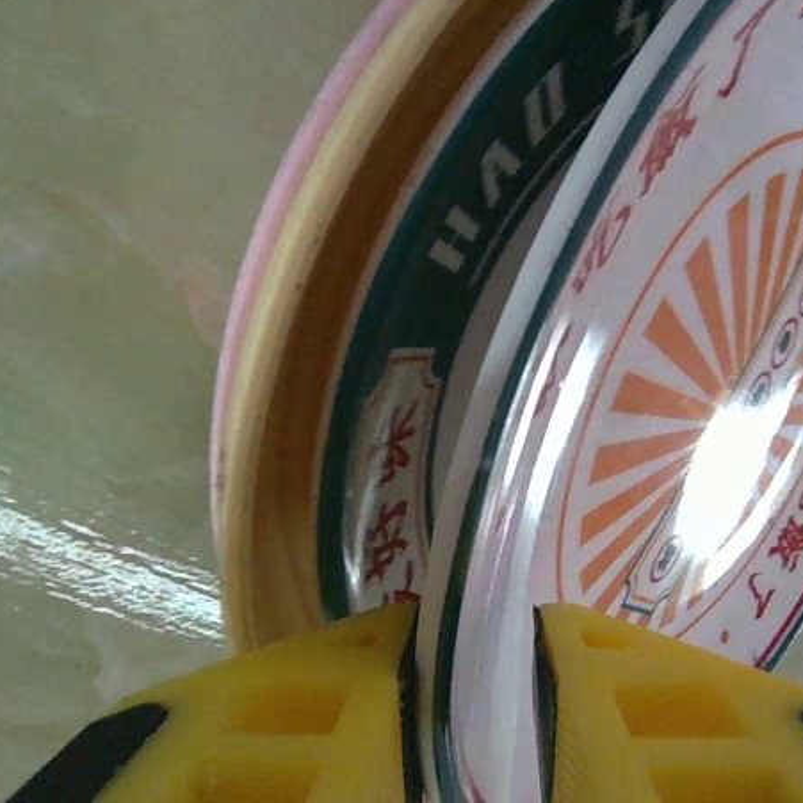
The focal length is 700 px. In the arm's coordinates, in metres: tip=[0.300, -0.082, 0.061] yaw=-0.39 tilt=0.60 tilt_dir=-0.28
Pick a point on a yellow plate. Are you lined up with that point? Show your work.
Yellow plate: pixel (273, 465)
Spot straight below the gripper: (421, 530)
Gap right in the picture ≈ -0.024 m
Gap up in the picture ≈ 0.024 m
Picture right, in the arm's axes = (cos(yaw), sin(yaw)) = (cos(-0.39), sin(-0.39)) = (0.925, -0.380)
Picture up, in the arm's axes = (-sin(yaw), cos(yaw)) = (0.380, 0.925)
Move = gap right · picture right + gap up · picture up = -0.024 · (0.925, -0.380) + 0.024 · (0.380, 0.925) = (-0.013, 0.031) m
Target = tip + move = (0.300, -0.082) + (-0.013, 0.031) = (0.287, -0.051) m
Distance to move = √((-0.013)² + 0.031²) = 0.034 m
Lined up (within 0.02 m)? 0.034 ≥ 0.02, so no
